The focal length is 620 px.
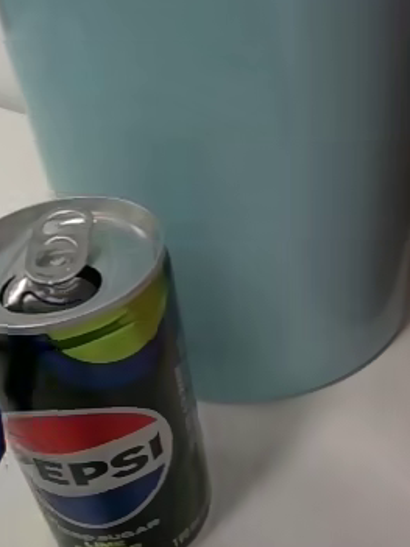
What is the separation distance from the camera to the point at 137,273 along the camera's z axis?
13.8 centimetres

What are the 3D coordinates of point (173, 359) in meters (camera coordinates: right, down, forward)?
(-0.008, 0.021, 0.155)

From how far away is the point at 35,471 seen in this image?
159mm

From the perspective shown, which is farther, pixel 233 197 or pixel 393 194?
pixel 393 194

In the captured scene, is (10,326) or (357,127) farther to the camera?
(357,127)

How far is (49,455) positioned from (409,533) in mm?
113

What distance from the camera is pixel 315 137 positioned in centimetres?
17.3

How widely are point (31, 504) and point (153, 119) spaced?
13.6 centimetres

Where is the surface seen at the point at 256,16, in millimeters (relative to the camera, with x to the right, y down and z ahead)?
(13, -64, 149)

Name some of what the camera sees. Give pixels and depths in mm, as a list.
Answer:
- can [84,412]: 141 mm

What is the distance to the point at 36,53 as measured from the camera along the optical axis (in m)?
0.18

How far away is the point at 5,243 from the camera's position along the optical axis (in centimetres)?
15.5

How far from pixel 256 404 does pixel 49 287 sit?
12.1cm

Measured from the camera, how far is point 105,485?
0.16 meters

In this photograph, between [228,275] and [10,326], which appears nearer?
[10,326]

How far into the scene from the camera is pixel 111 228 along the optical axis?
0.507 ft

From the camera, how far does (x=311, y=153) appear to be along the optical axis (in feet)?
0.58

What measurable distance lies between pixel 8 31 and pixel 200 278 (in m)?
0.10
